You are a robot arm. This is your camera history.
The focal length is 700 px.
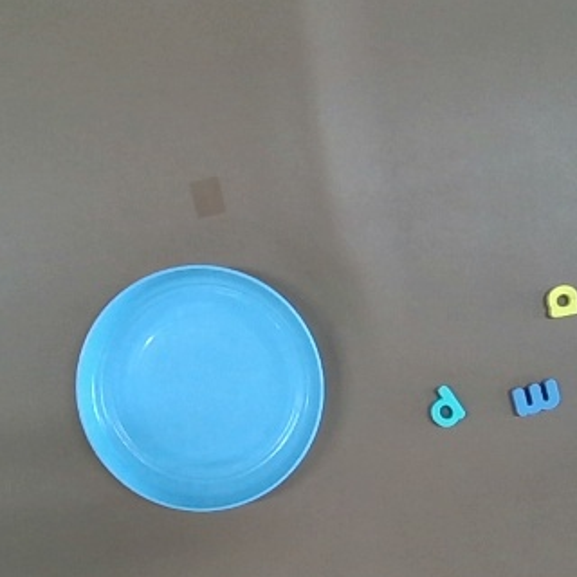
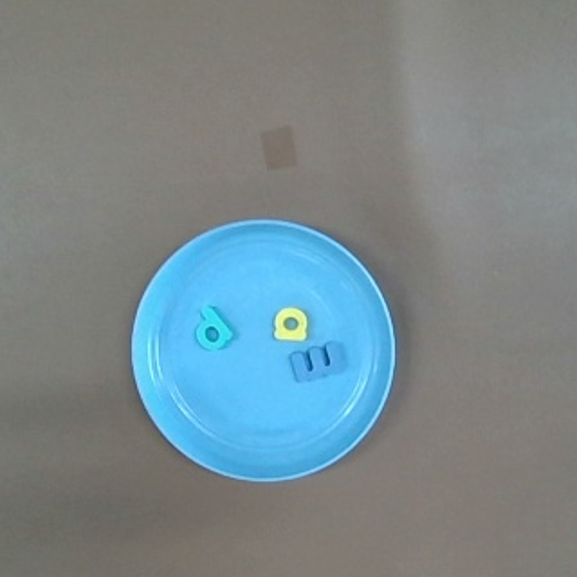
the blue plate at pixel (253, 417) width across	20 centimeters.
